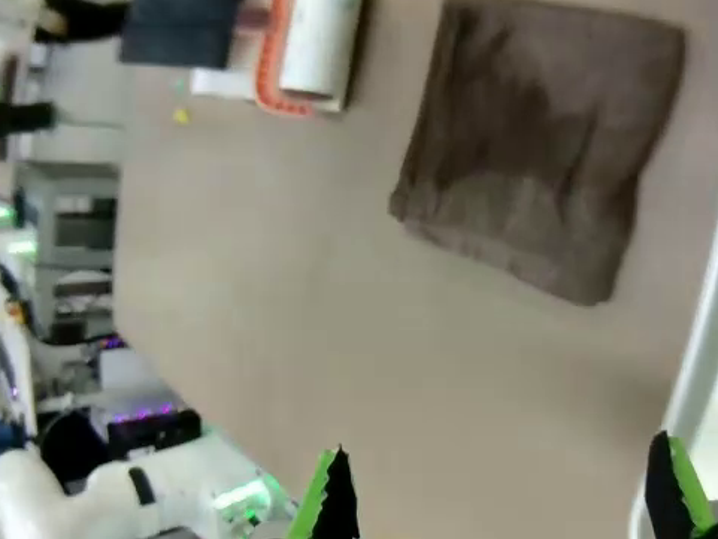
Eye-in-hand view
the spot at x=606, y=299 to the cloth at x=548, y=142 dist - 9.2 cm
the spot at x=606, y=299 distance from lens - 26.8 cm
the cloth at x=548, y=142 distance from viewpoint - 28.5 cm
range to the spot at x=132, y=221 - 72.5 cm
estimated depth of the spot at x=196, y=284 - 58.9 cm
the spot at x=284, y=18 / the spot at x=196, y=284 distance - 32.6 cm
